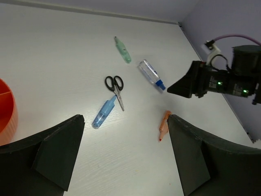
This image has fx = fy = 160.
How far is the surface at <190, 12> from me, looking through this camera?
About 87.3cm.
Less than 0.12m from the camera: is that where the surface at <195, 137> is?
Yes.
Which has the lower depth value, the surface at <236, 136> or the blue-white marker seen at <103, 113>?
The blue-white marker seen at <103, 113>.
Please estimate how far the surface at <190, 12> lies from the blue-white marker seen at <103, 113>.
About 79.9cm.
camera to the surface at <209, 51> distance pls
About 41.6cm.
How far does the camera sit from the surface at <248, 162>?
About 4.8cm.
